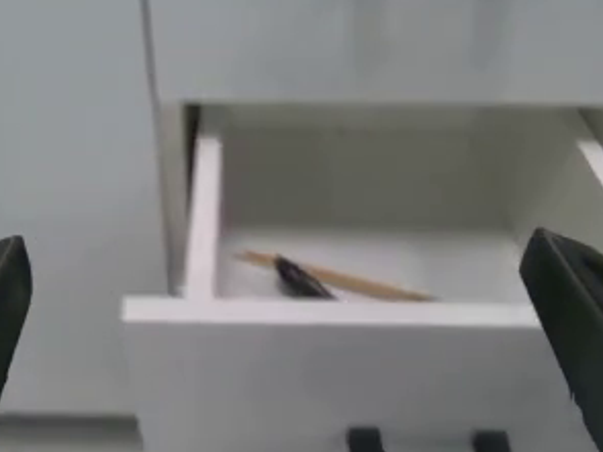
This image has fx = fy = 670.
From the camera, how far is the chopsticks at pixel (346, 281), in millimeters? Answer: 609 mm
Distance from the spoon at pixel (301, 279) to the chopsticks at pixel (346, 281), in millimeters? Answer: 44 mm
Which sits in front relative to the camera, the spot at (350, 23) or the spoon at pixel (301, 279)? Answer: the spot at (350, 23)
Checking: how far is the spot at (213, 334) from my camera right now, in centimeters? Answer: 35.3 cm
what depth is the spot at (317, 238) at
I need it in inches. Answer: 25.7 in
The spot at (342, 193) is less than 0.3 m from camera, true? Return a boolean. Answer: false
